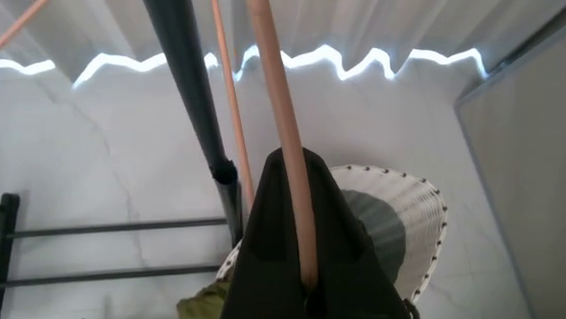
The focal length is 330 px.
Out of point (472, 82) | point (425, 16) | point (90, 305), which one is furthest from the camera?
point (472, 82)

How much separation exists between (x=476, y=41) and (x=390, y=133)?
0.50 metres

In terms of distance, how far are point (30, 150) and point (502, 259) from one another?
1.65 m

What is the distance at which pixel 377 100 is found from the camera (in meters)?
1.30

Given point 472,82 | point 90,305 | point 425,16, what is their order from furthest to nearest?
point 472,82 > point 425,16 > point 90,305

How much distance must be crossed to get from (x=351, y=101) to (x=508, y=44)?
1.949 feet

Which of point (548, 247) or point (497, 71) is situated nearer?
point (548, 247)

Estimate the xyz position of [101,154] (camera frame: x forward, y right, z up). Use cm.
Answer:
(110.7, -62.6, 1.6)

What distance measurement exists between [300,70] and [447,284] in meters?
0.91

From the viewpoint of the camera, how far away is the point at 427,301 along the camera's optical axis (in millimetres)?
1067

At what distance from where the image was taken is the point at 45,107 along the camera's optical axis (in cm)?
113.9

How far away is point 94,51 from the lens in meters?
1.15

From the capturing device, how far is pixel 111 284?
978 millimetres

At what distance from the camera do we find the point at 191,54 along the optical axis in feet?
0.56

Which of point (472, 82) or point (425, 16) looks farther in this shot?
point (472, 82)

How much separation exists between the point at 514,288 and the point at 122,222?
1305 mm

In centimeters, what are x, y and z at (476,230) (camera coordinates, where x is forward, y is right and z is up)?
(116.6, 66.7, -24.6)

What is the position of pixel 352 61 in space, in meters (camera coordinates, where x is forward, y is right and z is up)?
(1.291, 0.266, 0.373)

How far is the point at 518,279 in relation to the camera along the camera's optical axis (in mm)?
1119

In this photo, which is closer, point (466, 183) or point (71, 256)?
point (71, 256)

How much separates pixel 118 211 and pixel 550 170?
4.391ft

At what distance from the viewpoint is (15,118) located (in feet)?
3.66

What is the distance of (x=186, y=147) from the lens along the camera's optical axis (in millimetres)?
1147
